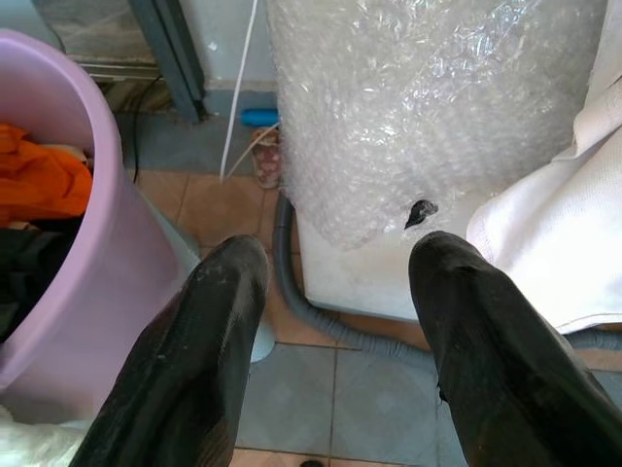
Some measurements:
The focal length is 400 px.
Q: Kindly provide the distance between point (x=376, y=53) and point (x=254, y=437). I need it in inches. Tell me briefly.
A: Roughly 28.7 inches in a straight line.
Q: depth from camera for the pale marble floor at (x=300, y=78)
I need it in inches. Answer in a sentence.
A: I'd need a view that shows the pale marble floor, and this one doesn't.
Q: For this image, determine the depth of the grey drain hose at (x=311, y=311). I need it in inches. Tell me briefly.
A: Somewhere near 31.2 inches.
